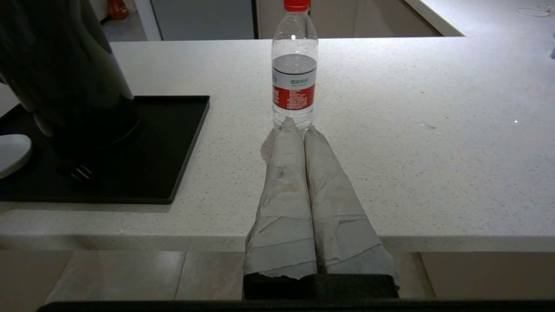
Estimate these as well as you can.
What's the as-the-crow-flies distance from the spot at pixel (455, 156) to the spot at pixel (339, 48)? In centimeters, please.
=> About 40.3 centimetres.
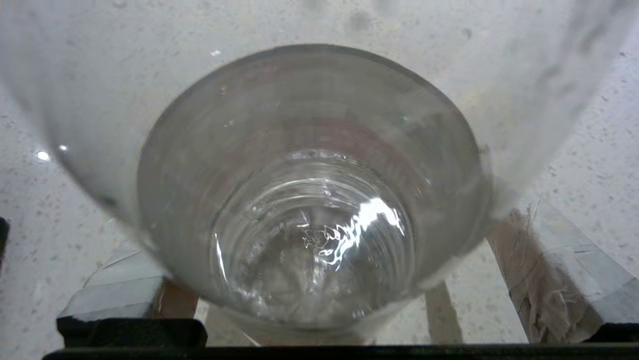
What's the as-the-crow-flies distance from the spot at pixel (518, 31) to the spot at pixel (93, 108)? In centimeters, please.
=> About 28.4 centimetres.
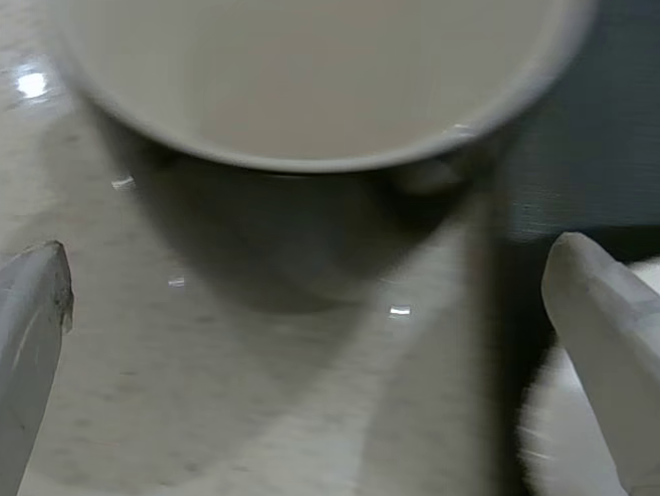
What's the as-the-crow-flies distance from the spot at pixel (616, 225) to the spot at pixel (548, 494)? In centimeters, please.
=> About 8.8 centimetres.
